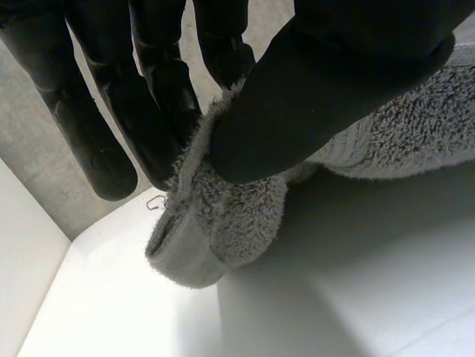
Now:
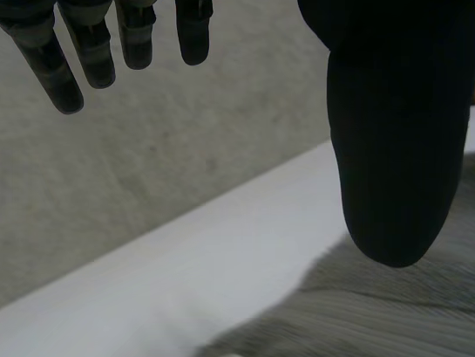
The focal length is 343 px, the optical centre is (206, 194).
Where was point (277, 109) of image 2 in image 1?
out of view
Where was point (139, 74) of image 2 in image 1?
out of view
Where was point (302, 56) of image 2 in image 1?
out of view
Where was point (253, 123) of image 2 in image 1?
out of view
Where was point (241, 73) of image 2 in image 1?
out of view
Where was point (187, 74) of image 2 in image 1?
out of view
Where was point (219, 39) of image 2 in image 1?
out of view
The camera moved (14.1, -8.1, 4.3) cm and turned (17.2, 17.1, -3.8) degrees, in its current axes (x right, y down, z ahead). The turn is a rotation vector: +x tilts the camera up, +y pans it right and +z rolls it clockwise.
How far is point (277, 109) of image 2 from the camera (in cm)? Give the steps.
In image 1: out of view, so can't triangulate
Depth by eye ≈ 82.4 cm
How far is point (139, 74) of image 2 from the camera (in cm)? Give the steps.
In image 1: out of view, so can't triangulate
Depth by eye ≈ 67.5 cm
